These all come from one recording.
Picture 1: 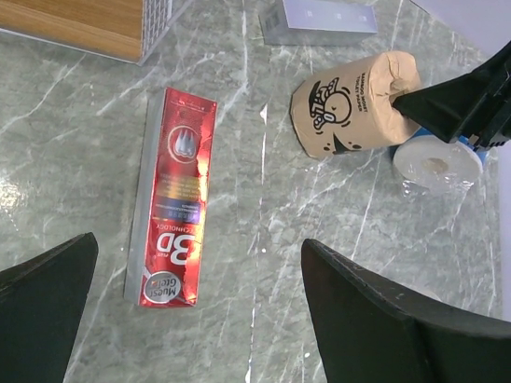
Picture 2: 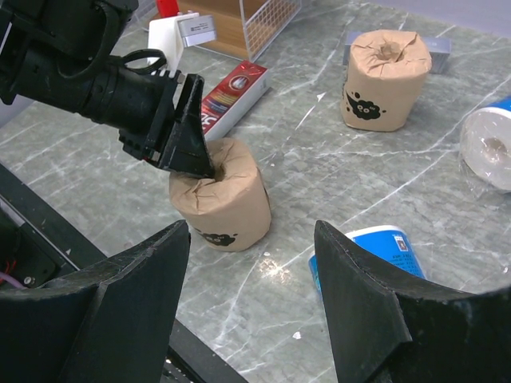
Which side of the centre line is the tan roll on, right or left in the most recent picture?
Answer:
right
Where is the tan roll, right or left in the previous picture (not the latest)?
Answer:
right
